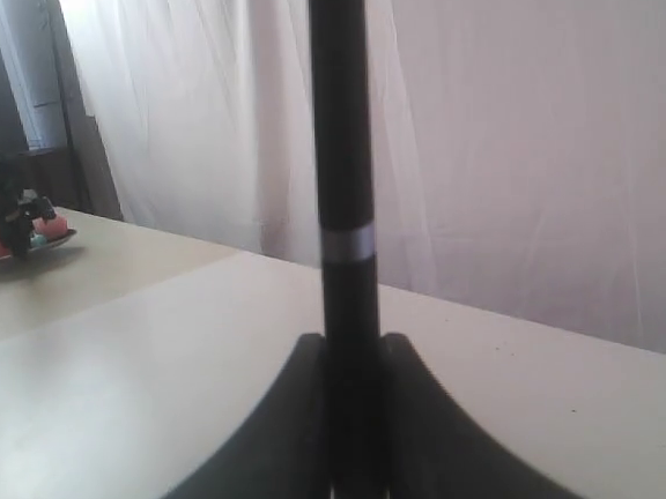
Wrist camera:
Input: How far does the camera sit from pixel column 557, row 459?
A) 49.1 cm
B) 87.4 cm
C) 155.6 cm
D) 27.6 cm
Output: A
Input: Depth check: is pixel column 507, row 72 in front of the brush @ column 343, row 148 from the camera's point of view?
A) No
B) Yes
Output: A
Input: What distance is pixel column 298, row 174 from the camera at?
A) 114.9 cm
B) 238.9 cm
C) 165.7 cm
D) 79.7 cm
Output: A
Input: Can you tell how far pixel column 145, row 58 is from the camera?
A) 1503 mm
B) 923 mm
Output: A
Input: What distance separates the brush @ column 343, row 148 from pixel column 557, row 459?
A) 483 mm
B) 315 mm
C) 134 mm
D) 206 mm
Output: A
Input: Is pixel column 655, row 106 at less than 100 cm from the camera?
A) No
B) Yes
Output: B
